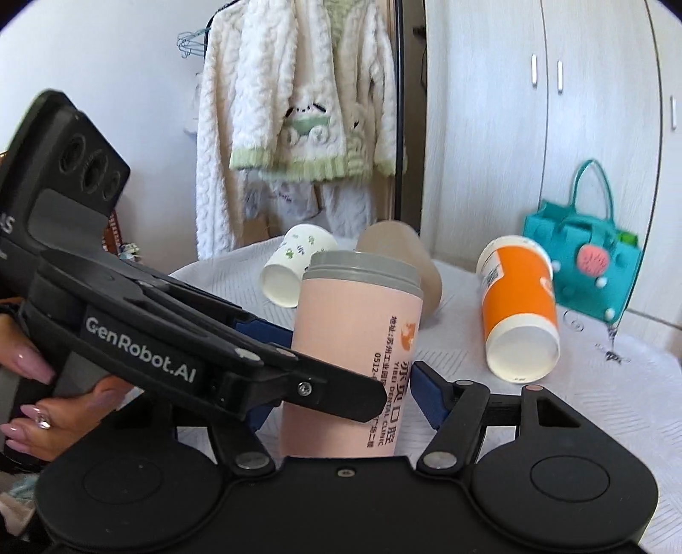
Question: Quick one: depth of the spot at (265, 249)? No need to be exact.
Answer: It's about 432 millimeters away.

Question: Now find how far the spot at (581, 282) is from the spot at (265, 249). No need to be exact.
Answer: Estimated: 646 millimeters.

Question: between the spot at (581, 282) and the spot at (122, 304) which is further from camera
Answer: The spot at (581, 282) lies farther out.

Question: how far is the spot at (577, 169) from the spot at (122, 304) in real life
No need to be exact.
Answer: Approximately 912 millimeters.

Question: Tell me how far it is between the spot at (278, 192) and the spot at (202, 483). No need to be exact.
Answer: Approximately 1360 millimeters.

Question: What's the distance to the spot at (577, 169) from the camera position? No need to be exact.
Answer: I'd say 606 millimeters.

